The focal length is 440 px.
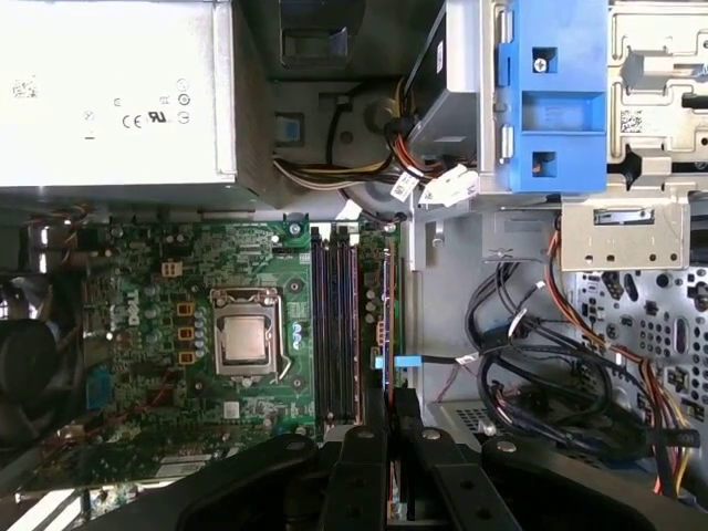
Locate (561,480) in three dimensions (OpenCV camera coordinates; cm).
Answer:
(4.3, 4.4, 9.0)

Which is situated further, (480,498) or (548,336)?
(548,336)

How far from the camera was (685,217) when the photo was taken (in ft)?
0.65

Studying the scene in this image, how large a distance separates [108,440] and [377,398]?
27.7 cm

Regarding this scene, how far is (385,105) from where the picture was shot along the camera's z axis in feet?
1.12

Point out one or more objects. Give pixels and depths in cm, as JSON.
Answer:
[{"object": "processor", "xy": [243, 342], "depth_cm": 32.9}]

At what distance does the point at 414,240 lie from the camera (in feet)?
1.12

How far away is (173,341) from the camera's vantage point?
1.085ft

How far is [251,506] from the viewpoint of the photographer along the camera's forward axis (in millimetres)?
93

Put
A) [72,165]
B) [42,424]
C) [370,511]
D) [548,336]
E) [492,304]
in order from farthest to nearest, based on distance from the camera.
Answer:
[492,304], [548,336], [42,424], [72,165], [370,511]

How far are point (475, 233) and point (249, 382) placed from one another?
0.21 m

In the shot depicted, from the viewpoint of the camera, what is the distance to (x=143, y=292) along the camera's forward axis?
0.33 meters

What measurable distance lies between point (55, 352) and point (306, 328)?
0.530 ft

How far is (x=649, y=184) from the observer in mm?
195

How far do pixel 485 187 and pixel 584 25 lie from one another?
7.7cm

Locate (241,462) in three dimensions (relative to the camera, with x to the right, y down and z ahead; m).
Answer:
(-0.025, 0.043, 0.097)

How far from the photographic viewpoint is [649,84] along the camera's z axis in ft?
0.63

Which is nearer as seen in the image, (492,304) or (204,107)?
(204,107)
